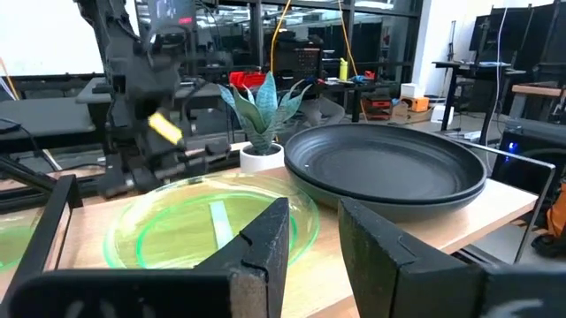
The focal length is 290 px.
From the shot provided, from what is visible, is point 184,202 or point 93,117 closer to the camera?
point 184,202

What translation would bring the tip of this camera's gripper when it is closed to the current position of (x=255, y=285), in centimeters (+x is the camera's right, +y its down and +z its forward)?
(-1.6, 0.2, -6.3)

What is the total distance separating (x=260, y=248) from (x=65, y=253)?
210 millimetres

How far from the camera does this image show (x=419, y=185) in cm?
28.0

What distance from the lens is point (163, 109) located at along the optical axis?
37.0 centimetres

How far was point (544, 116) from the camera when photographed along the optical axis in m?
2.47

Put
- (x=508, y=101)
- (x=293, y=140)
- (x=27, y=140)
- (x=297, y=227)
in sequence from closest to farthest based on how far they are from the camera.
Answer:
(x=297, y=227) → (x=293, y=140) → (x=27, y=140) → (x=508, y=101)

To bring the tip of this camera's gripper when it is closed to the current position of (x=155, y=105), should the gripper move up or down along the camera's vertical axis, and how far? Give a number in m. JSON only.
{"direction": "up", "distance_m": 0.088}

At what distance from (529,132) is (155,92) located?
9.495ft

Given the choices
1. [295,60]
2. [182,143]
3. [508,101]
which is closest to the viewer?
[182,143]

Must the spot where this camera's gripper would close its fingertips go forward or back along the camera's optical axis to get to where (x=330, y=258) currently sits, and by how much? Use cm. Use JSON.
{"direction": "forward", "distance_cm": 9.6}

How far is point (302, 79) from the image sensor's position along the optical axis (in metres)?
2.41

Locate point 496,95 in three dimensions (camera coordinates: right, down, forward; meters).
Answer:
(2.093, -0.641, 2.872)

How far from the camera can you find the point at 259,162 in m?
0.61

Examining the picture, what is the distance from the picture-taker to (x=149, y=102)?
1.195 ft

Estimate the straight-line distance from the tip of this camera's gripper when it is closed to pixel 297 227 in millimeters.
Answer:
132

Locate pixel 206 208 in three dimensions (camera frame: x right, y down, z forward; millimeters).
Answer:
(-76, 45, 266)

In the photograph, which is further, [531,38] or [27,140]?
[531,38]

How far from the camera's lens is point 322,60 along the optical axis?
97.65 inches

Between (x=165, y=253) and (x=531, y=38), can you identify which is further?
(x=531, y=38)

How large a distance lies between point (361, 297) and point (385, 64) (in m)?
4.57

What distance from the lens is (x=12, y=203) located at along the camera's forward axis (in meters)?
0.52

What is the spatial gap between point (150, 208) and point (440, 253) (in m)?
0.25

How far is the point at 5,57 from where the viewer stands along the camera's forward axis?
2.26 metres

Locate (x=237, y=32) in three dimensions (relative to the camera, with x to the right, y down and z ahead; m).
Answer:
(-0.598, -1.486, 3.346)

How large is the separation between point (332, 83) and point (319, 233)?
269.7 cm

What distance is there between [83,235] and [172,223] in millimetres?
64
